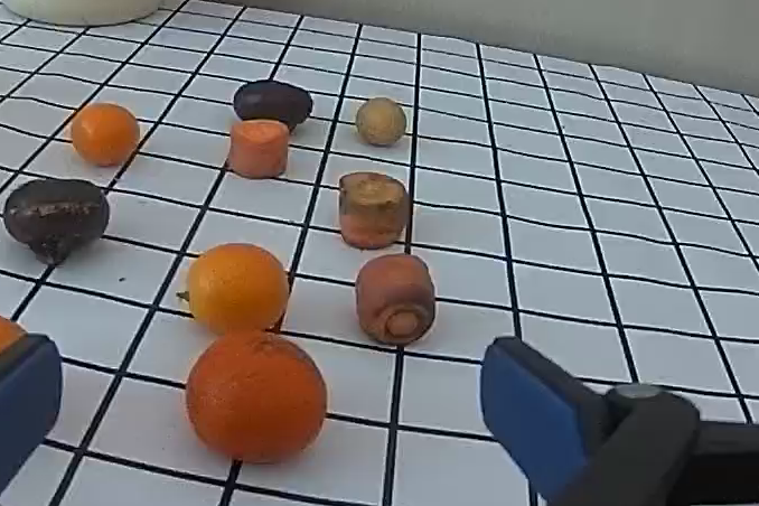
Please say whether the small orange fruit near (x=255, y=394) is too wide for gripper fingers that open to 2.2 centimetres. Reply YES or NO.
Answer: YES.
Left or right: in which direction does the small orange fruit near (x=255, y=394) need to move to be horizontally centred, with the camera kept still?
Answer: Right.
